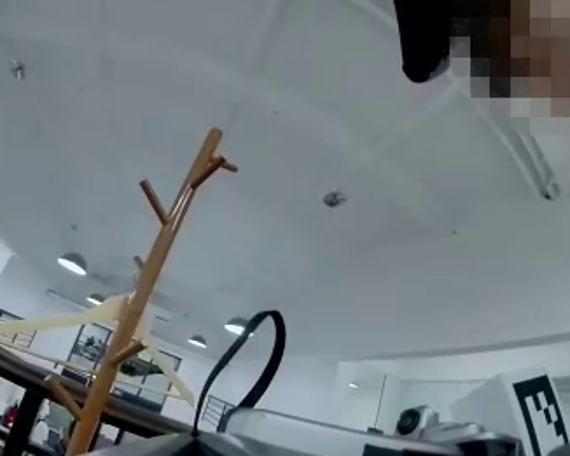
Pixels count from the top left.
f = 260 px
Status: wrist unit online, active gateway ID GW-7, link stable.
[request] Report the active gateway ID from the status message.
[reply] The active gateway ID is GW-7.
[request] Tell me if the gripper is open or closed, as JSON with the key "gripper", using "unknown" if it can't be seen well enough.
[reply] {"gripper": "unknown"}
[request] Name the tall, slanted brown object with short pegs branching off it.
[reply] It is a wooden coat stand.
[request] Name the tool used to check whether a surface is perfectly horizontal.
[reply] A spirit level
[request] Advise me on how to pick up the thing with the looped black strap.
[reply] Hook or pinch the loop near its top and lift slowly, since whatever it is attached to may swing.
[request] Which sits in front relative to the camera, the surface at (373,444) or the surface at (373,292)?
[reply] The surface at (373,444)
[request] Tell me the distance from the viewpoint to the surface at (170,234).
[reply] 1.6 ft
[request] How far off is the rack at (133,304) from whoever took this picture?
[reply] 1.2 ft
